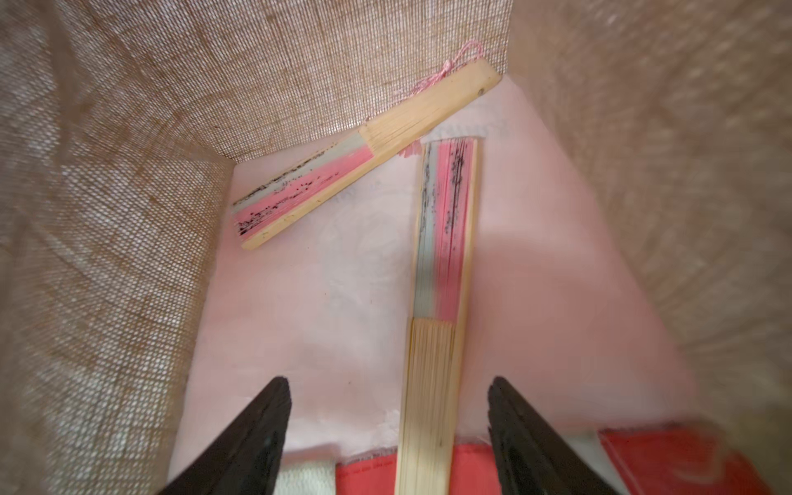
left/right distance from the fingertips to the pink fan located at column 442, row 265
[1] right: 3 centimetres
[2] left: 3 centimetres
1
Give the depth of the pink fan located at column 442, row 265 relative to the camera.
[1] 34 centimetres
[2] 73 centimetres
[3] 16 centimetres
3
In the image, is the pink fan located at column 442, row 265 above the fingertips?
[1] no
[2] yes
2
